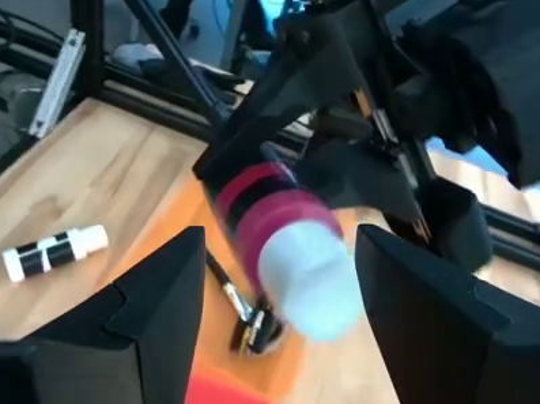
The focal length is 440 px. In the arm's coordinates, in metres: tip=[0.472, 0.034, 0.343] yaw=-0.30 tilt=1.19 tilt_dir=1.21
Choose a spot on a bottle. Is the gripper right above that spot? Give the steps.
Bottle: pixel (33, 259)
Spot straight below the gripper: (268, 306)
Error right in the image: about -0.177 m
Error up in the image: about 0.196 m
Image right, in the arm's axes = (cos(yaw), sin(yaw)) = (cos(-0.30), sin(-0.30)) = (0.955, -0.296)
Image up, in the arm's axes = (-sin(yaw), cos(yaw)) = (0.296, 0.955)
Move = error right * image right + error up * image up = -0.177 * (0.955, -0.296) + 0.196 * (0.296, 0.955) = (-0.111, 0.240) m
Target = tip + move = (0.472, 0.034) + (-0.111, 0.240) = (0.361, 0.274) m
Length of the move = sqrt((-0.111)^2 + 0.240^2) = 0.264 m
Lined up (within 0.02 m)? 0.264 >= 0.02, so no
